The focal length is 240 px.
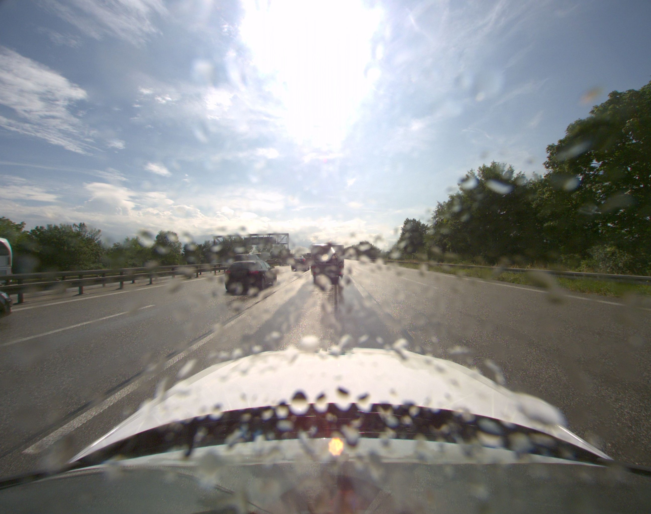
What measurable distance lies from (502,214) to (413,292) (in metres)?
16.6

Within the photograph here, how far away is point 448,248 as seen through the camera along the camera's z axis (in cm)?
3087

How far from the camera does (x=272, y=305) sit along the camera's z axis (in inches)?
308

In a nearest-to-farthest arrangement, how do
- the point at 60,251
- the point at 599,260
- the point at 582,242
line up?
the point at 599,260, the point at 582,242, the point at 60,251

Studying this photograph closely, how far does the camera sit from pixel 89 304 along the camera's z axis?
27.4ft

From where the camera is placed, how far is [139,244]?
58520 millimetres

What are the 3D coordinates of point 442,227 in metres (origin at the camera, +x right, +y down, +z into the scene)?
(13.93, -3.42, 30.20)

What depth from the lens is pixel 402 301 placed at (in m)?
8.26

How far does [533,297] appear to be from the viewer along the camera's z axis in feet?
28.1

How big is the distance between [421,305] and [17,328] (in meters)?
9.91

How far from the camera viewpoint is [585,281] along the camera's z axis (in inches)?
397

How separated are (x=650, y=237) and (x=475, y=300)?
1095 centimetres

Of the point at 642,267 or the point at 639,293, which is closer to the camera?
the point at 639,293

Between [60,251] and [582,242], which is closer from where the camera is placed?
[582,242]

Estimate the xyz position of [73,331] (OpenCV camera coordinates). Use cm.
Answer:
(-570, 166, 541)

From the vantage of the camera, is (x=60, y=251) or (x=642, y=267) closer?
(x=642, y=267)

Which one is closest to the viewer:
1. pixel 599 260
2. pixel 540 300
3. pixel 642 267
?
pixel 540 300

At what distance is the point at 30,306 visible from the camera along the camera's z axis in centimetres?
803

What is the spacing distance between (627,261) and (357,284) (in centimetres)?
1223

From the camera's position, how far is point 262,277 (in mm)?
11522

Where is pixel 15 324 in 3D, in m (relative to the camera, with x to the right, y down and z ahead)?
(-7.52, 1.62, 5.82)

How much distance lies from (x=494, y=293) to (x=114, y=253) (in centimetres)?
5595

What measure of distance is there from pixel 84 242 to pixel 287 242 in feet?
127
